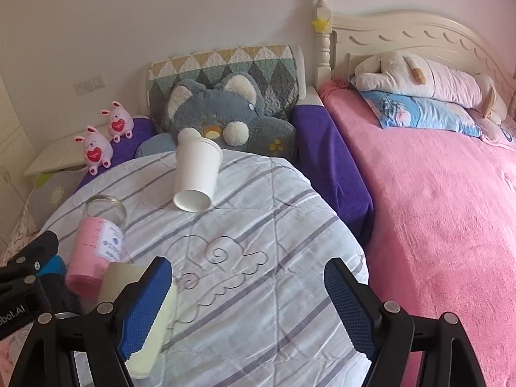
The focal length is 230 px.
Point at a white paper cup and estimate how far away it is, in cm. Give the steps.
Pixel: (199, 157)
Edges: (195, 211), (200, 137)
Size in pixels = sqrt((200 - 195)^2 + (211 - 137)^2) = 74 px
Physical size ≈ 11.0 cm
Distance = focal length * physical size / size in pixels = 230 * 11.0 / 74 = 34.2 cm
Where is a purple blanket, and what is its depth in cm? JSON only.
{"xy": [327, 164], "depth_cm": 59.0}
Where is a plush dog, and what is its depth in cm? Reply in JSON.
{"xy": [397, 71], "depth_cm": 71.6}
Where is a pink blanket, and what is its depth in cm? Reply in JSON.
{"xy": [445, 206], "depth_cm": 44.8}
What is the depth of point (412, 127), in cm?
71.1
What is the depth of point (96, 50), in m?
0.915
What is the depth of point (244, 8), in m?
0.806
